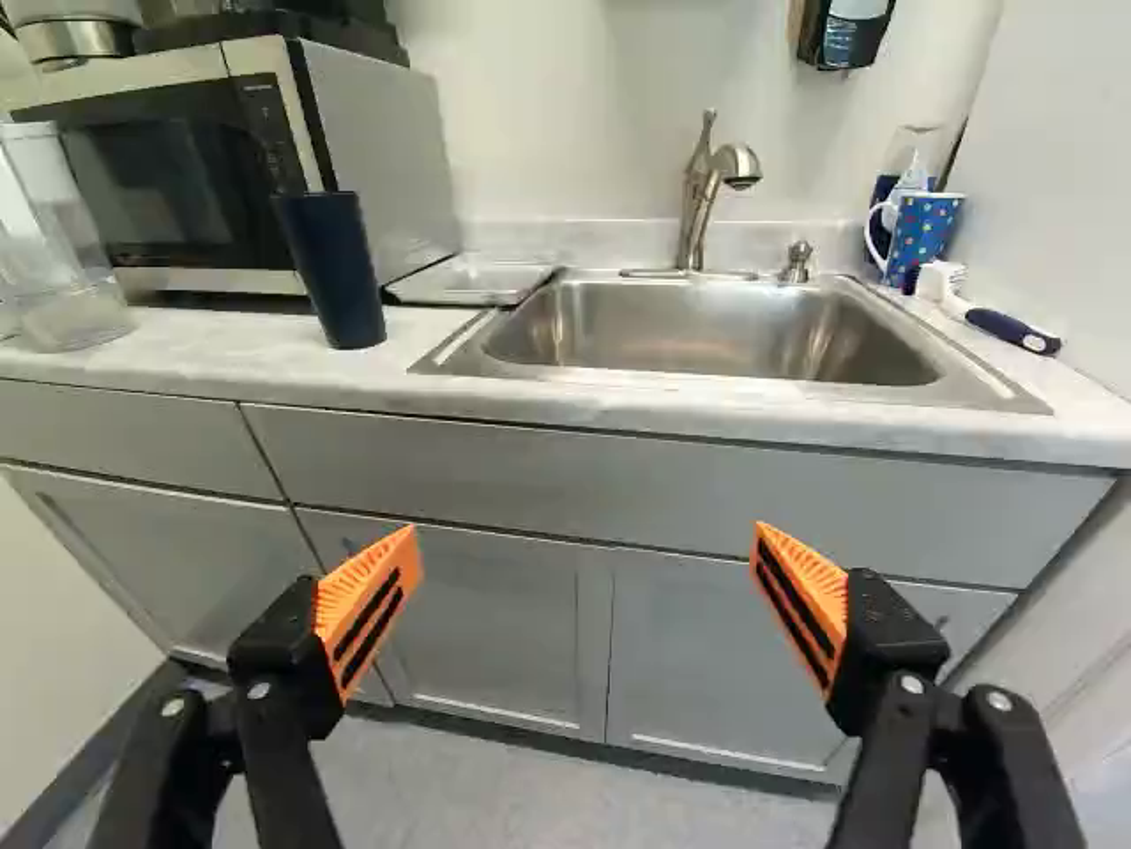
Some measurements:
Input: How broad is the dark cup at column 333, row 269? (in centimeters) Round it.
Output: Around 8 centimeters, I'd say.
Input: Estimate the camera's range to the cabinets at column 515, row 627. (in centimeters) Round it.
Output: 65 centimeters, roughly.
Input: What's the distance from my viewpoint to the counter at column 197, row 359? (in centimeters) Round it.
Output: Maybe 50 centimeters.
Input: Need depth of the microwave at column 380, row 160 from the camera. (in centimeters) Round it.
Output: Maybe 62 centimeters.
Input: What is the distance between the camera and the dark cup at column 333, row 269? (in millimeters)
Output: 465 millimeters or so.
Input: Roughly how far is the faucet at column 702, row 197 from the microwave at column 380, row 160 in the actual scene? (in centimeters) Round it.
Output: About 50 centimeters.
